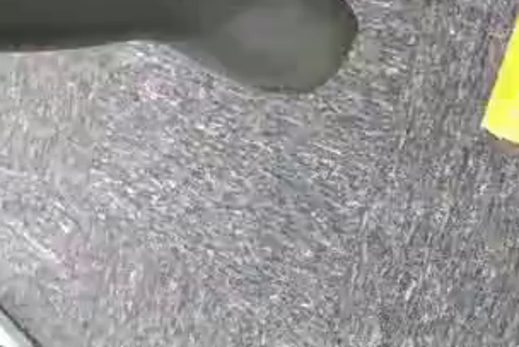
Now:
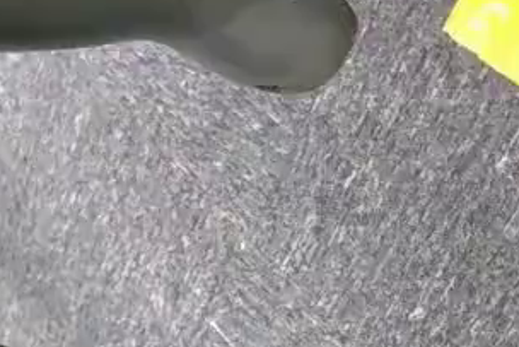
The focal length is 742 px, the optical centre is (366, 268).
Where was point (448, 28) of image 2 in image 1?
[486, 124]
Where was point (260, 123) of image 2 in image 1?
[311, 250]
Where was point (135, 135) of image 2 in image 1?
[189, 283]
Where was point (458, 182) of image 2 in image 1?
out of view
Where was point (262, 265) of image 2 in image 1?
out of view
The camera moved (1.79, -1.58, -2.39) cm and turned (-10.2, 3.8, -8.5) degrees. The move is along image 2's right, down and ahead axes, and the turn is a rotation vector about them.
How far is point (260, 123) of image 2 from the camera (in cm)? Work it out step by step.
Match in image 1: (311, 250)
Lens distortion: small
With the camera's turn undone = (311, 250) rotated by (10.2, -3.8, 8.5) degrees = (273, 104)
Shift in y = 104 - 123 = -19 px
Pixels from centre = 104 - 268 = -164 px
Depth = (focal length × move down - pixels from centre × move ahead) / shift = (742 × (-1.58) - (-164) × (-2.39)) / (-19) = (-1172.36 - 391.96) / (-19) = -1564.32 / (-19) = 82.3 cm
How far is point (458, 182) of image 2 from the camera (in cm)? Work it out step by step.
Match in image 1: out of view, so can't triangulate
Depth ≈ 68.3 cm
